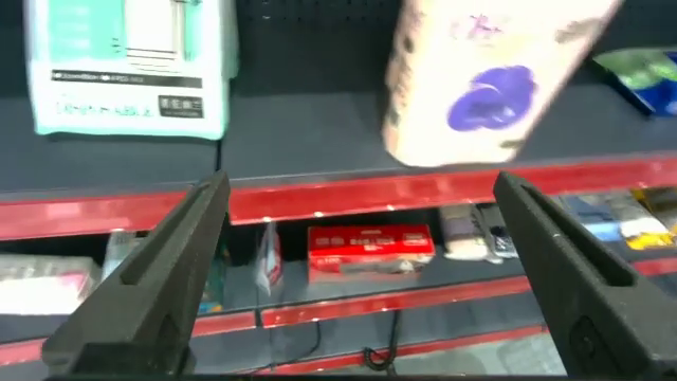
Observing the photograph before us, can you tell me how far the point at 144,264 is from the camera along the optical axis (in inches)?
3.40

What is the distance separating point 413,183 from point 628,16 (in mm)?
603

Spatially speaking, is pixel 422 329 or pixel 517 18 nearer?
pixel 517 18

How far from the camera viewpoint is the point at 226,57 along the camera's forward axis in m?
0.364

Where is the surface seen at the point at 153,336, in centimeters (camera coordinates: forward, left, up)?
(7.5, 4.0, -3.0)

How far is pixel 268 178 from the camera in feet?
1.150

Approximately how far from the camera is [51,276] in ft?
1.832

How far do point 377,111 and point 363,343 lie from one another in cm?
79.1

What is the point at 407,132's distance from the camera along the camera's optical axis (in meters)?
0.350

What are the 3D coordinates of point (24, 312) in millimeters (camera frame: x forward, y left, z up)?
(594, 540, -198)

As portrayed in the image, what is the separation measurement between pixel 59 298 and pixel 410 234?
616 millimetres

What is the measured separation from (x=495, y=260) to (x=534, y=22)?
0.621 metres

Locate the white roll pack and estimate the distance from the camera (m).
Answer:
[476,85], 0.304 m

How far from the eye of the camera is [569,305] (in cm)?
8.8

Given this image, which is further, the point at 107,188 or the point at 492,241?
the point at 492,241

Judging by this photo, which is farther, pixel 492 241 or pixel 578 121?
pixel 492 241

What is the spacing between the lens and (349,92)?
44.4cm

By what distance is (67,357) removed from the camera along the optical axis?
2.48 inches
